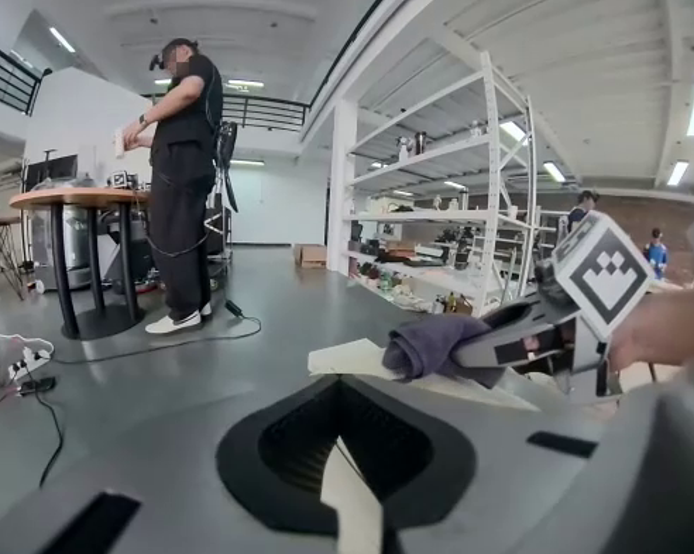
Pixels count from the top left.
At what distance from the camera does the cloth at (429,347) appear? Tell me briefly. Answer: Looks like 0.19m.
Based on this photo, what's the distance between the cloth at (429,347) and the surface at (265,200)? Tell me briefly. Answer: That's roughly 5.84m.
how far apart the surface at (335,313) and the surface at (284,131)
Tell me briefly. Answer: It comes to 4.68m.
